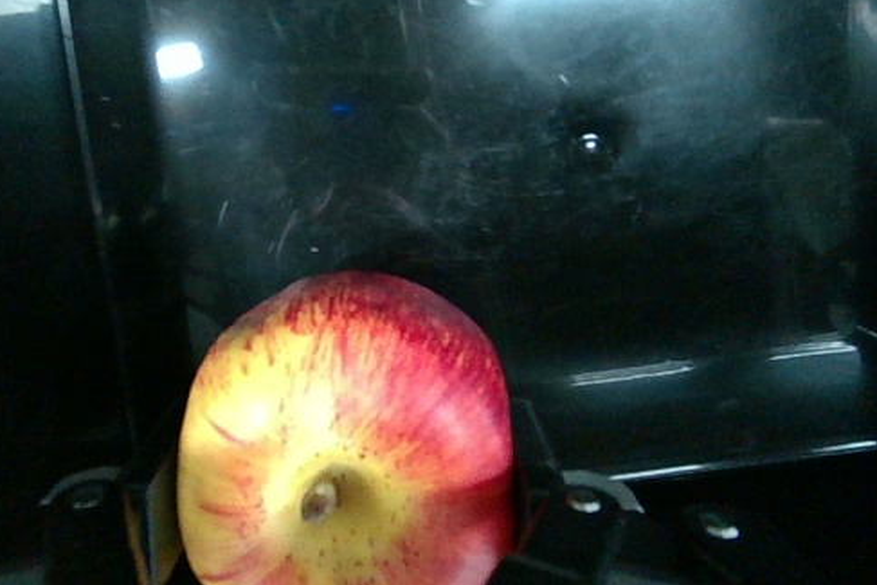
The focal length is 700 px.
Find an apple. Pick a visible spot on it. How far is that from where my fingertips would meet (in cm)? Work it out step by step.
Where the fingertips would meet: at (352, 453), depth ~ 16.4 cm
Apple: at (344, 441), depth ~ 12.4 cm
Forward = object depth - fingertip depth = 12.4 - 16.4 = -4.0 cm
Right of the fingertips ~ 0.1 cm
Down from the fingertips ~ -1.7 cm
Total distance = sqrt(forward**2 + right**2 + down**2) = sqrt((-4.0)**2 + 0.1**2 + (-1.7)**2) = 4.3 cm
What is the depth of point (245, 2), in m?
0.202
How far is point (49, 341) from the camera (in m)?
0.173
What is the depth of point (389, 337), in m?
0.132
